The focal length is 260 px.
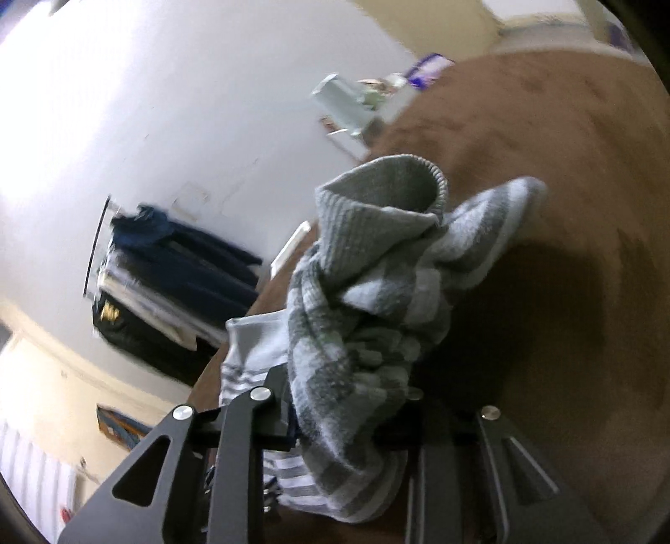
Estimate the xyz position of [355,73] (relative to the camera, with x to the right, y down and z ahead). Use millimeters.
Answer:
(117, -1089, 1047)

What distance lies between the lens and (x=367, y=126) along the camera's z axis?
3.169ft

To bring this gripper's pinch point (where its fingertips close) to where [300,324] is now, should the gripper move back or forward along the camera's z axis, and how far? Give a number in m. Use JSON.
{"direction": "back", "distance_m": 0.045}

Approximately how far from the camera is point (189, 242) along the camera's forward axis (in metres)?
1.05

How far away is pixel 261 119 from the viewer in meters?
1.06

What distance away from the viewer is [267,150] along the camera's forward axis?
114.9 centimetres

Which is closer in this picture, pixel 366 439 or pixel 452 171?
pixel 366 439

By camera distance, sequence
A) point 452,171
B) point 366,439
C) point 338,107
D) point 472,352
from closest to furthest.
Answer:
point 366,439 < point 472,352 < point 452,171 < point 338,107

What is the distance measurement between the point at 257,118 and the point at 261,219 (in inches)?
21.22

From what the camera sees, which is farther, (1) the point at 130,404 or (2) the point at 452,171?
(1) the point at 130,404

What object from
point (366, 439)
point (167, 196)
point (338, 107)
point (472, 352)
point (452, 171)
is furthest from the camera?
point (167, 196)

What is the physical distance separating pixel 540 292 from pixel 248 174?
51.40 inches

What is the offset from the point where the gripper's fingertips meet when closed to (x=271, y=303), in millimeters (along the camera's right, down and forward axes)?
(-112, 8, 327)

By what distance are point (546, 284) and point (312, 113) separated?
4.327 feet

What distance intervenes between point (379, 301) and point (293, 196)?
1314 millimetres

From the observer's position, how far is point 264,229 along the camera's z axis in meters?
1.33

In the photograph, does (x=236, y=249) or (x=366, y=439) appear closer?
(x=366, y=439)

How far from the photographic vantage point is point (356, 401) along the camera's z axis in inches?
2.71

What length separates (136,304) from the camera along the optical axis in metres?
0.84

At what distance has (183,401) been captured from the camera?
1.76 metres

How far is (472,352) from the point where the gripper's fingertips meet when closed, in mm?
97

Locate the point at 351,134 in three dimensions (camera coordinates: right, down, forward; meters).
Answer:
(0.077, -0.614, 0.973)

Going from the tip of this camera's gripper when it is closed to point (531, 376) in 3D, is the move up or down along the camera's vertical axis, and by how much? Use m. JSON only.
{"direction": "down", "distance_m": 0.022}

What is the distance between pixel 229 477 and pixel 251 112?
136.7 centimetres

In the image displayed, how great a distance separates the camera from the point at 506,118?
207 mm

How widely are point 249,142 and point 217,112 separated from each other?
240 millimetres

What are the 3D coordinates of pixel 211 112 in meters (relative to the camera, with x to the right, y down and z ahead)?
(-0.600, -0.818, 0.971)
